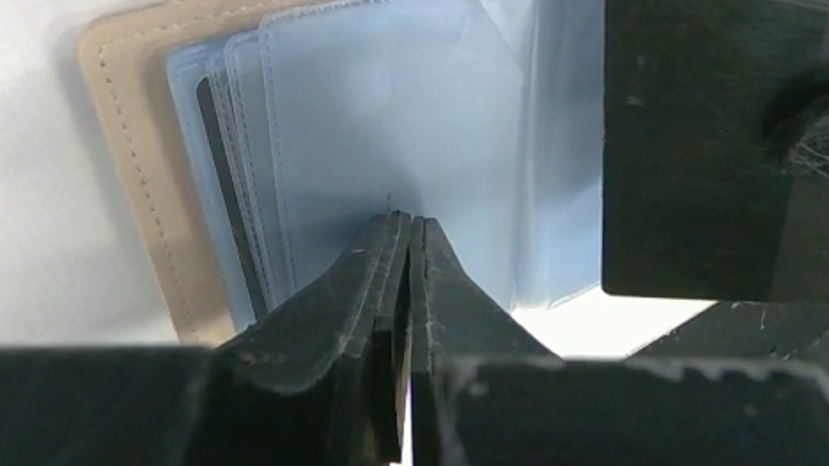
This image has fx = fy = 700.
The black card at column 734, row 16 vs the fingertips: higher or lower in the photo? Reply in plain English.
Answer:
The black card at column 734, row 16 is higher in the photo.
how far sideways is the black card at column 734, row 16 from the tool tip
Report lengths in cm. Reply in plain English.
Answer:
The left-right offset of the black card at column 734, row 16 with respect to the end effector is 5.5 cm to the right.
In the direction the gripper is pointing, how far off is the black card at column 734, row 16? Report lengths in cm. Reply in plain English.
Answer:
Projected onto the approach axis, the distance from the fingertips to the black card at column 734, row 16 comes to 0.8 cm.
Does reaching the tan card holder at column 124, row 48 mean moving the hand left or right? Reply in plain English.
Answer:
Relative to the end effector, the tan card holder at column 124, row 48 falls on the left.
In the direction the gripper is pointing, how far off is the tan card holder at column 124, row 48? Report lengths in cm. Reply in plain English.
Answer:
Measured along the approach axis, the fingertips are short of the tan card holder at column 124, row 48 by 0.6 cm.
